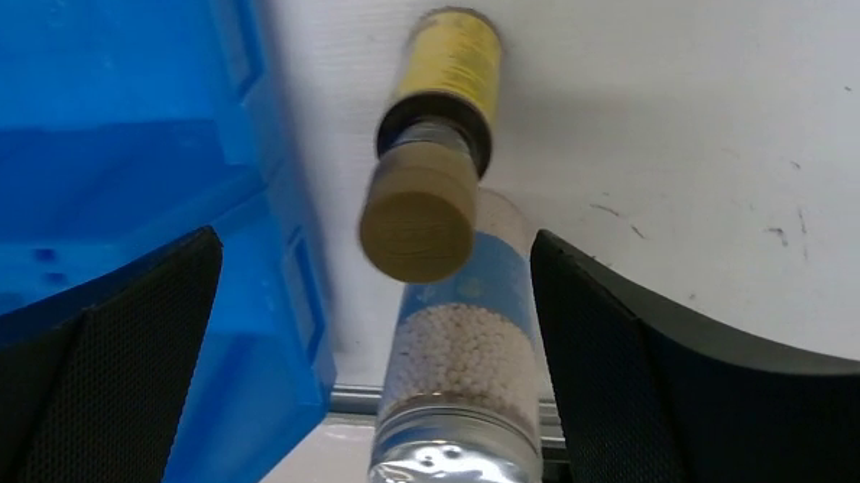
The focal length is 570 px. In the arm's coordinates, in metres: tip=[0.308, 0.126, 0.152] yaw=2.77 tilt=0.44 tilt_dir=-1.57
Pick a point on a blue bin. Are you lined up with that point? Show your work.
Blue bin: at (110, 114)
Going straight down, the gripper lands at: (373, 240)
Offset right in the picture: about -0.174 m
Offset up in the picture: about -0.028 m, ignoring height (the point only appears above the landing spot because of the viewpoint)
Picture right, in the arm's axes = (cos(yaw), sin(yaw)) = (cos(2.77), sin(2.77)) = (-0.932, 0.363)
Picture up, in the arm's axes = (-sin(yaw), cos(yaw)) = (-0.363, -0.932)
Move = offset right * picture right + offset up * picture up = -0.174 * (-0.932, 0.363) + (-0.028) * (-0.363, -0.932) = (0.172, -0.037) m
Target = tip + move = (0.308, 0.126) + (0.172, -0.037) = (0.480, 0.089) m
Length of the move = sqrt(0.172^2 + (-0.037)^2) = 0.176 m
Lined up (within 0.02 m)? 0.176 >= 0.02, so no
